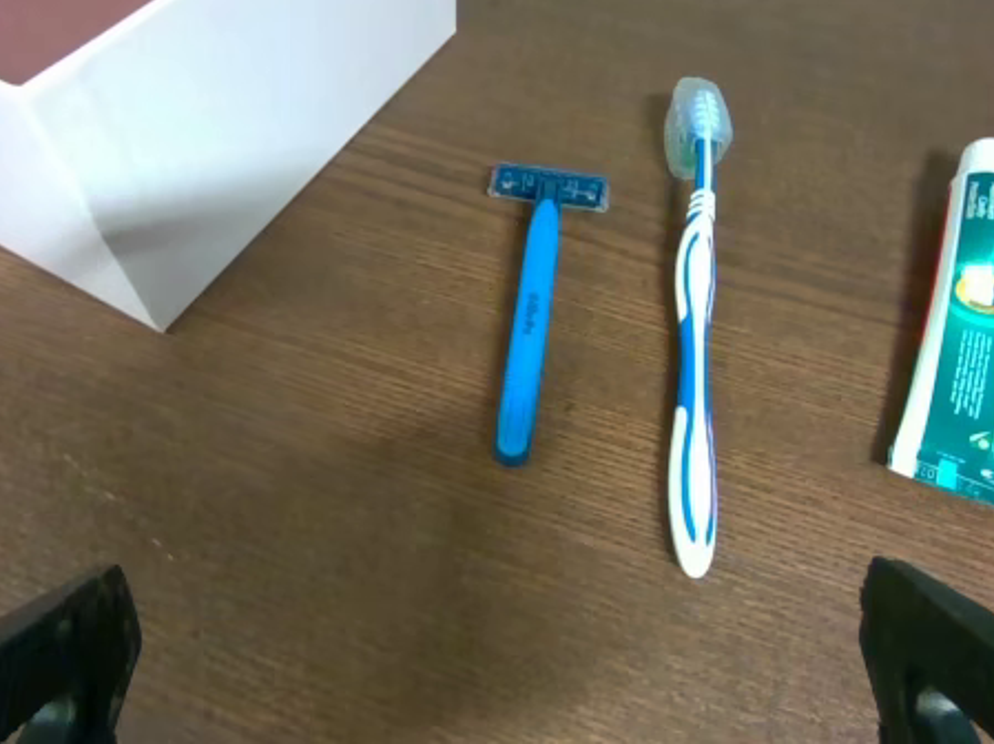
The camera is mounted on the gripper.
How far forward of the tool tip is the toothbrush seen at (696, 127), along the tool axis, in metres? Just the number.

0.200

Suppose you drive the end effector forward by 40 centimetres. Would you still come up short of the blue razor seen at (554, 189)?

Nope

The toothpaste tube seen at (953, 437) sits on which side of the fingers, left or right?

right

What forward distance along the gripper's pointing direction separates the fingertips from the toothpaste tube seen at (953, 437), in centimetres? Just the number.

10.8

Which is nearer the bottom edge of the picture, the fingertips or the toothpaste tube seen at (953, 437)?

The fingertips

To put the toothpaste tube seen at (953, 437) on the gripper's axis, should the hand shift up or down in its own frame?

down

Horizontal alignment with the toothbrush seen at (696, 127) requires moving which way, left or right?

right

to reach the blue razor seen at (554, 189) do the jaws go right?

Yep

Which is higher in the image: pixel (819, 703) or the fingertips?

The fingertips

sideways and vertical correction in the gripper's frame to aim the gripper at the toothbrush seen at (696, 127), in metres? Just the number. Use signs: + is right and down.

0.078, -0.034

